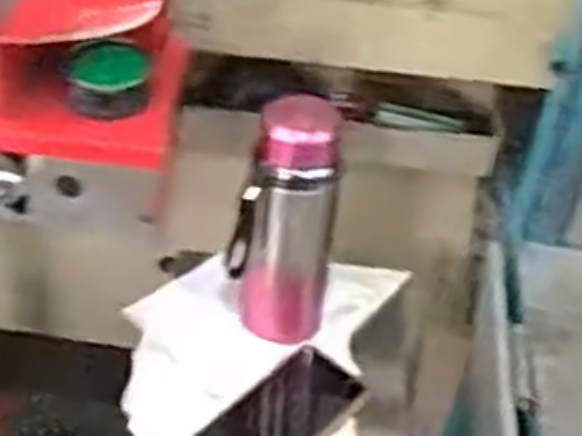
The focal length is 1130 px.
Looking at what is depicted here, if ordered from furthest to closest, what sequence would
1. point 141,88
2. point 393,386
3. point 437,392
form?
point 437,392, point 393,386, point 141,88

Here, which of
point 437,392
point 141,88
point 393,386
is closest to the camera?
point 141,88

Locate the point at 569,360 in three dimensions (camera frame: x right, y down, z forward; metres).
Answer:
(0.208, 0.108, 0.920)

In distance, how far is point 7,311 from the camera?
1.39 meters

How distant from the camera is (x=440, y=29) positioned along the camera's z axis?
1003mm

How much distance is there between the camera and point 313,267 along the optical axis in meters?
1.04

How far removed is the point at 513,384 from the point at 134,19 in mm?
404

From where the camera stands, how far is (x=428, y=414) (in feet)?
4.60

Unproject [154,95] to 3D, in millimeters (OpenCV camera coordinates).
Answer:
(-119, -107, 987)

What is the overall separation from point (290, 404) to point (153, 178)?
278 millimetres

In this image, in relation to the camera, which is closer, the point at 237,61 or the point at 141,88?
the point at 141,88

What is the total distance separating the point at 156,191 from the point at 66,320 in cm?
42.2

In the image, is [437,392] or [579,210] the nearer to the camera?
[579,210]

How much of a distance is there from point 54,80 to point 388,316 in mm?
396

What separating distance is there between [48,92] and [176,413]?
0.30 metres

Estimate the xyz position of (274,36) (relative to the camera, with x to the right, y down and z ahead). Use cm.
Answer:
(-1.5, -16.2, 101.4)

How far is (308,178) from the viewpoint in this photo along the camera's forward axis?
38.78 inches

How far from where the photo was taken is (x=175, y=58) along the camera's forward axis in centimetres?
99.2

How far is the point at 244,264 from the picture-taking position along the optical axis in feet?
3.32

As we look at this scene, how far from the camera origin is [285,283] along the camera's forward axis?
1.04 meters

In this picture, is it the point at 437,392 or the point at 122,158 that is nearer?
the point at 122,158

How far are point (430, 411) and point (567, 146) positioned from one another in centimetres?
52.4

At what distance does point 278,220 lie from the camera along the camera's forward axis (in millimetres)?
999
